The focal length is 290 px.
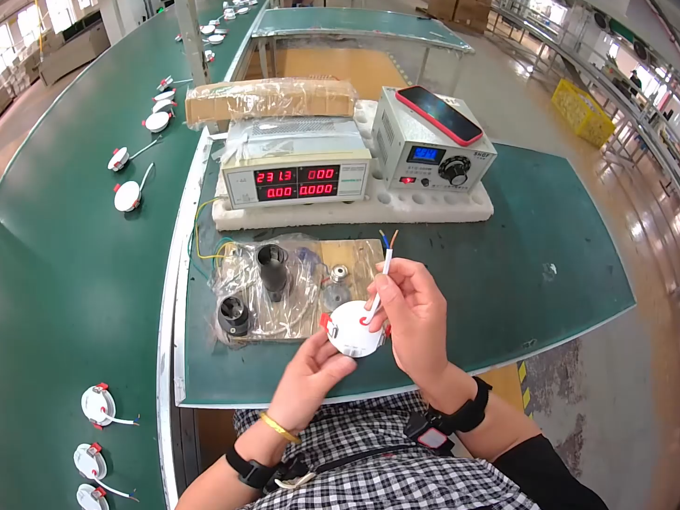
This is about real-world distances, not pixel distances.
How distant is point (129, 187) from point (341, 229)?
1.640ft

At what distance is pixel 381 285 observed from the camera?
0.940 feet

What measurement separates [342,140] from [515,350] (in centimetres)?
47.6

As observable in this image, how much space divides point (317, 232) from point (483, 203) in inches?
13.75

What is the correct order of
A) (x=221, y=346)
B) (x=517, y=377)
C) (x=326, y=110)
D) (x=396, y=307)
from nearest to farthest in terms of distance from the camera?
(x=396, y=307)
(x=221, y=346)
(x=326, y=110)
(x=517, y=377)

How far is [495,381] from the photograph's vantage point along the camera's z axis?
1126mm

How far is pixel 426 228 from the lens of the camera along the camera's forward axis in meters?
0.544

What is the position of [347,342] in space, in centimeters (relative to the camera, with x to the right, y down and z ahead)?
(1.0, 10.6, 33.8)

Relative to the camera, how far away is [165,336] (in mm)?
404

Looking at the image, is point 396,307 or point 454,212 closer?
point 396,307

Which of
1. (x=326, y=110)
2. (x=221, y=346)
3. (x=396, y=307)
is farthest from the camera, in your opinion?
(x=326, y=110)

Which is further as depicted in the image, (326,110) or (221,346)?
(326,110)

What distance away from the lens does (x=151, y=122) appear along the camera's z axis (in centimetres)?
64.4

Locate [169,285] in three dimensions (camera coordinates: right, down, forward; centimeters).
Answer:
(-30.4, 5.3, 44.6)

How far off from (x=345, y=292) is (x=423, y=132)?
29.5 cm

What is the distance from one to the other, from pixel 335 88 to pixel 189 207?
1.188ft

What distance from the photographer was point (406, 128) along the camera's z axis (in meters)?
0.436

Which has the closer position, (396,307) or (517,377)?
(396,307)

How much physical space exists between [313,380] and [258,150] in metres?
0.318

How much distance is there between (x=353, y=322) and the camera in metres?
0.341

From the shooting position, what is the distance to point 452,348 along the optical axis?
1.434 ft

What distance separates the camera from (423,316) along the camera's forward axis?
26.8cm

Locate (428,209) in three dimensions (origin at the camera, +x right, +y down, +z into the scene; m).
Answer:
(0.169, -0.086, 0.526)
